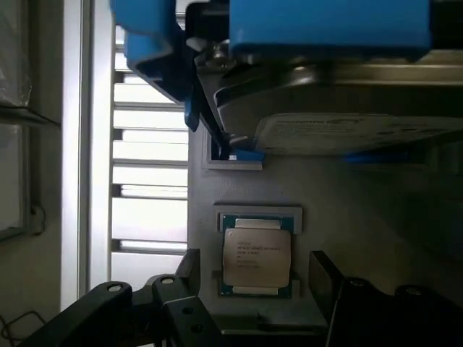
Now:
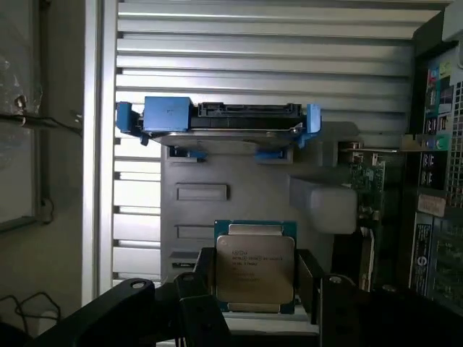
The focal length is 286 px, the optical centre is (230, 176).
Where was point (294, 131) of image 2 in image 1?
out of view
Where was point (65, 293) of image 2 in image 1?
[58, 311]
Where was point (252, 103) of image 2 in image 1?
hidden
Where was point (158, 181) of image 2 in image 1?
[183, 198]
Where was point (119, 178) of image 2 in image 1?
[120, 193]
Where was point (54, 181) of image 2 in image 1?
[46, 187]
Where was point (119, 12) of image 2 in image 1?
out of view
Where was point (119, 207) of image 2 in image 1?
[120, 239]
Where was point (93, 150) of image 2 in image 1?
[80, 150]
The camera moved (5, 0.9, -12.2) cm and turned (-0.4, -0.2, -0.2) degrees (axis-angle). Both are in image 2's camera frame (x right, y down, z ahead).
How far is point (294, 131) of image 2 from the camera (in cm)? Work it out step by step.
Same point in image 1: out of view, so can't triangulate
Depth by eye: about 16.9 cm
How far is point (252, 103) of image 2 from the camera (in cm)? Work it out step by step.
Same point in image 1: hidden, so can't triangulate
Depth by eye: about 32.2 cm
